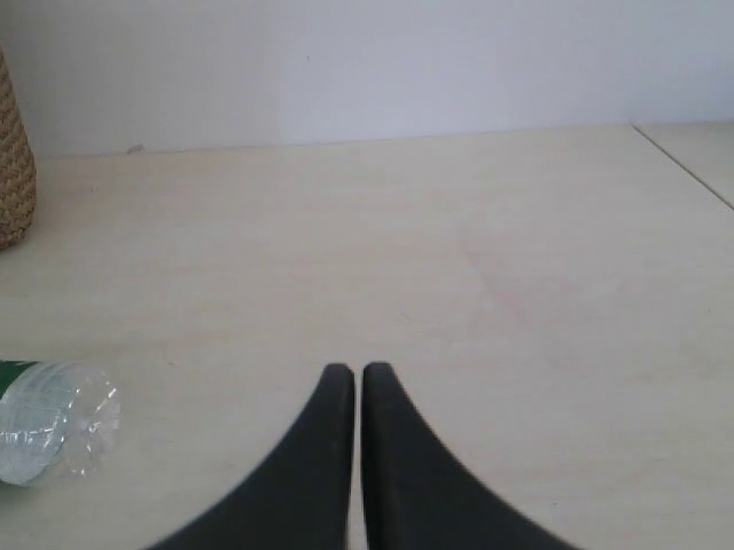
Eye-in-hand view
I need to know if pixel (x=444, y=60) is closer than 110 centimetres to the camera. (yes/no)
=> Yes.
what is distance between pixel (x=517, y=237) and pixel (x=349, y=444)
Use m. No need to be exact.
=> 0.42 metres.
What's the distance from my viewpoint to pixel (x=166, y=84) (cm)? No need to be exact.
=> 62 centimetres.
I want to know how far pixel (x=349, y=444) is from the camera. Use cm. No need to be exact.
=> 9 centimetres.
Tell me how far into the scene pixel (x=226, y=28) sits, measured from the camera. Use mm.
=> 588 millimetres.
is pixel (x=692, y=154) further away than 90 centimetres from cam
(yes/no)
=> No.
